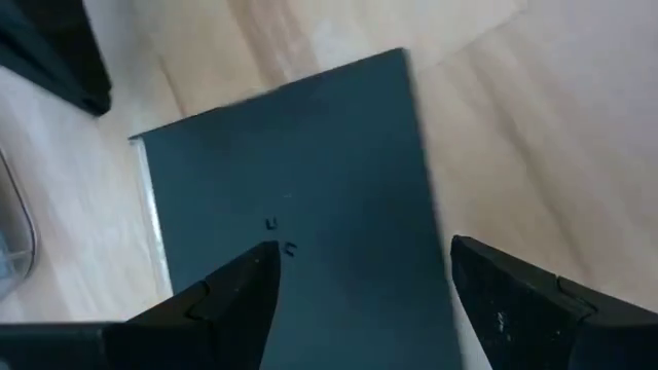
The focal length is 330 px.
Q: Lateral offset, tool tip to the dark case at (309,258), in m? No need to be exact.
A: left by 0.02
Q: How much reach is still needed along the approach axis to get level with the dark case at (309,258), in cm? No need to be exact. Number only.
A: 2
